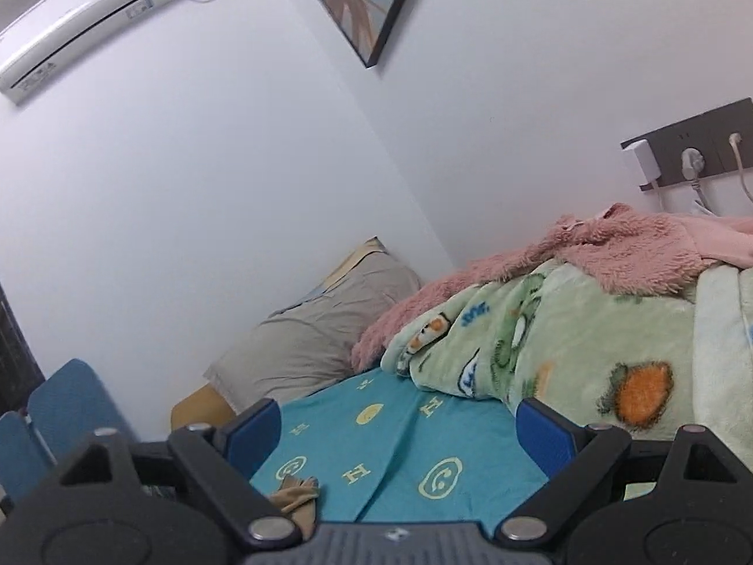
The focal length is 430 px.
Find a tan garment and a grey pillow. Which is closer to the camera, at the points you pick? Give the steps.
Tan garment: pixel (293, 499), depth ≈ 60.4 cm
Grey pillow: pixel (297, 352), depth ≈ 118.2 cm
Comparison: 60.4 < 118.2
Answer: tan garment
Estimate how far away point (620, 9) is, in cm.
42.9
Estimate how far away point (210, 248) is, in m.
1.334
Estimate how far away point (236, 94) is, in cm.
133.0
